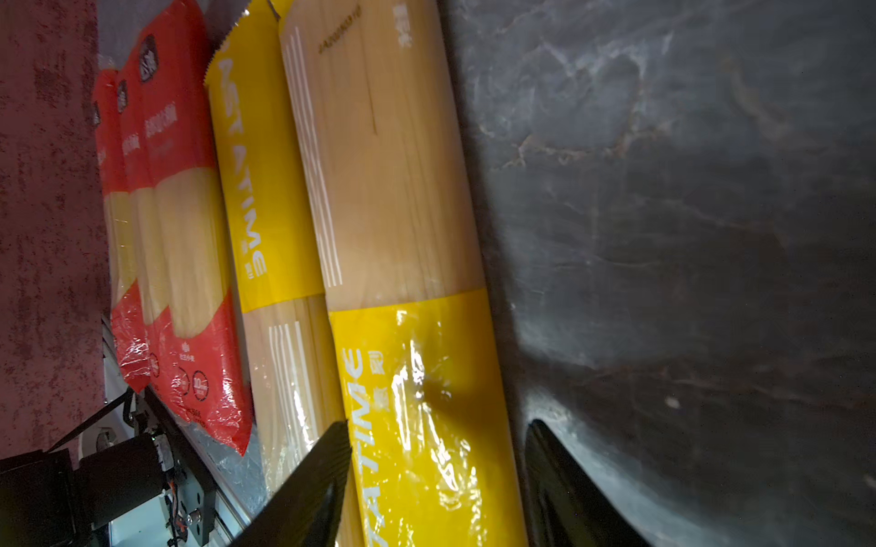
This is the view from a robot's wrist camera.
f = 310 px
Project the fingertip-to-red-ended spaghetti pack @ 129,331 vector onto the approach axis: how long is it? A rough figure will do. About 19 centimeters along the axis.
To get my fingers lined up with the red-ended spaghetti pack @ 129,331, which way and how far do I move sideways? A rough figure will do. Approximately 30 centimeters left.
